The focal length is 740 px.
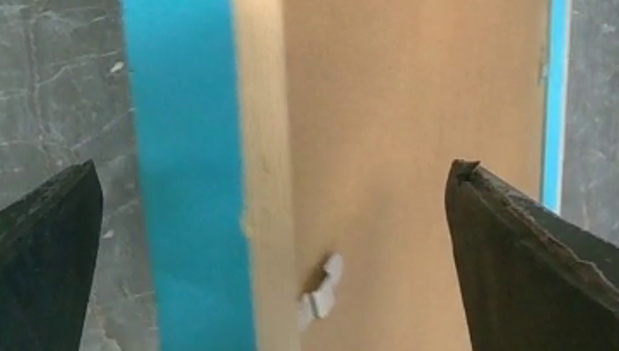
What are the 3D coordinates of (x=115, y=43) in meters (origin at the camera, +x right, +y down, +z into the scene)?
(-0.079, -0.054, 0.295)

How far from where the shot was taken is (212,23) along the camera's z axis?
0.10 m

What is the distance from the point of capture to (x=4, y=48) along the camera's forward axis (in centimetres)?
27.4

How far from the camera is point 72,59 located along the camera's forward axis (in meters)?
0.29

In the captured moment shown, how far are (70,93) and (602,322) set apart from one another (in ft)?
0.82

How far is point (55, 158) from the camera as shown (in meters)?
0.30

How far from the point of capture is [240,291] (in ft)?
0.38

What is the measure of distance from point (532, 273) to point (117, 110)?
9.22 inches

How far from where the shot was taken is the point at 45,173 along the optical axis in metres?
0.30

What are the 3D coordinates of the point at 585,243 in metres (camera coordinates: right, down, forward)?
(0.037, 0.009, 0.102)

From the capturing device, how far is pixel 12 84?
0.28m

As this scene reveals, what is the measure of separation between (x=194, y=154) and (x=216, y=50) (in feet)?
0.06

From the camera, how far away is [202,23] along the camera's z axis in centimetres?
10.3

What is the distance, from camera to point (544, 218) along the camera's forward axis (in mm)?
112

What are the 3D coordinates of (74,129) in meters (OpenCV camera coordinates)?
(-0.096, -0.019, 0.297)

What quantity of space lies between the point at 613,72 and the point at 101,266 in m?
0.32
